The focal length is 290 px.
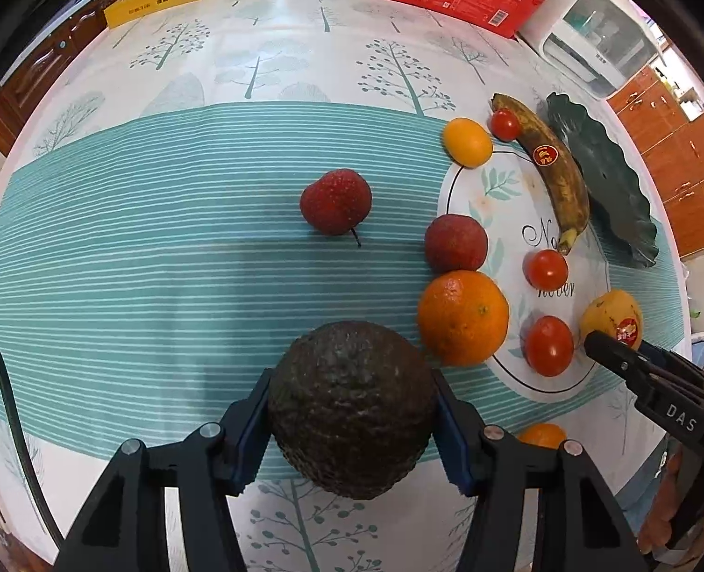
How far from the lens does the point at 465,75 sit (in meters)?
0.225

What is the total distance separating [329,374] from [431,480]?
0.105 metres

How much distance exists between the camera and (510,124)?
18.3cm

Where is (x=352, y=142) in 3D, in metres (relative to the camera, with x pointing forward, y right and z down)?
(0.167, 0.001, -0.091)

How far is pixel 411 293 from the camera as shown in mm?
148

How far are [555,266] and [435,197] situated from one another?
9.0 cm

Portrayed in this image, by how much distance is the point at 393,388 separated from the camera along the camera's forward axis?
0.078 meters

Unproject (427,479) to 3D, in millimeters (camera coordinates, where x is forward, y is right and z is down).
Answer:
(125, 41, 103)

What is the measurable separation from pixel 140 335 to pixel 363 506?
144mm

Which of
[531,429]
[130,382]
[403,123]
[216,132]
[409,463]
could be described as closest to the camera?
[409,463]

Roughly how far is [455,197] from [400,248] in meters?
0.057

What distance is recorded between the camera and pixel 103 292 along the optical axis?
115mm

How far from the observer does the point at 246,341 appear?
12.6cm

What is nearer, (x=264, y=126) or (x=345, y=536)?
(x=345, y=536)

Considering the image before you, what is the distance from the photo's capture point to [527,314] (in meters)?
0.162

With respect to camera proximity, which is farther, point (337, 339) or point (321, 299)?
point (321, 299)

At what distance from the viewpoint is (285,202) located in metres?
0.148

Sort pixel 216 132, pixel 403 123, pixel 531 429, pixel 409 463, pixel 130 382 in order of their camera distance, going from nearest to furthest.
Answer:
pixel 409 463 → pixel 130 382 → pixel 531 429 → pixel 216 132 → pixel 403 123

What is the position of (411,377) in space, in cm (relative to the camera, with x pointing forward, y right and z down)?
(8.3, 1.8, 2.8)

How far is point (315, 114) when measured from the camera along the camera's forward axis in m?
0.168

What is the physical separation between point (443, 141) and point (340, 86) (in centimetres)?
8.8

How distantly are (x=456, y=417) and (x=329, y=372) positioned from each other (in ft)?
0.144

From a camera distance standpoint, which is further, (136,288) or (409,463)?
(136,288)
